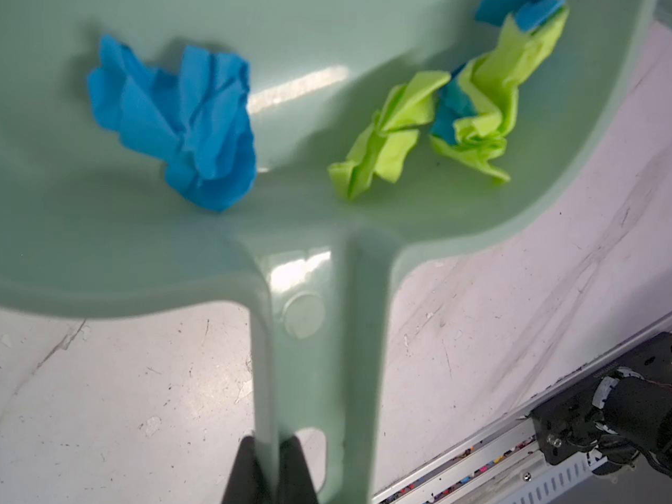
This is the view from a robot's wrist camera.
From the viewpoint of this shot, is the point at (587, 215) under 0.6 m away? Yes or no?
yes
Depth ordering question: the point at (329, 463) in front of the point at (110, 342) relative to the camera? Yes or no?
yes
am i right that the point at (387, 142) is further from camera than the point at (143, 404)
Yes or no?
no
